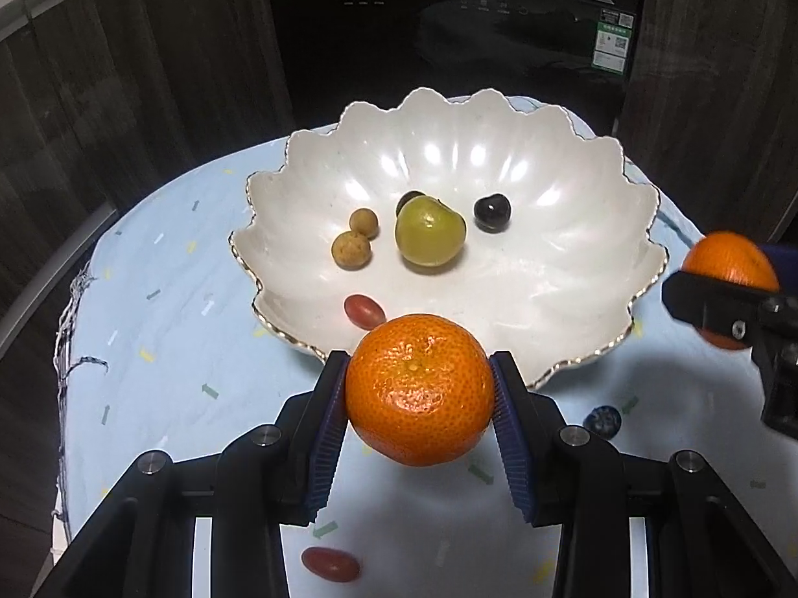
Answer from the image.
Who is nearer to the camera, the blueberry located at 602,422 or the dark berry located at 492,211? The closer one is the blueberry.
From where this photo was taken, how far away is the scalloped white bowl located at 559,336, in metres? I'd estimate 0.227 metres.
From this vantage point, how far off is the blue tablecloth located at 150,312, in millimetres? About 269 millimetres from the camera.
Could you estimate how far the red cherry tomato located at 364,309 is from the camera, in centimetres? Estimated at 24.6 centimetres.
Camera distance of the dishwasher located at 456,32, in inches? 19.4 inches from the camera.
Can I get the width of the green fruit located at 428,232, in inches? About 1.9 inches across.
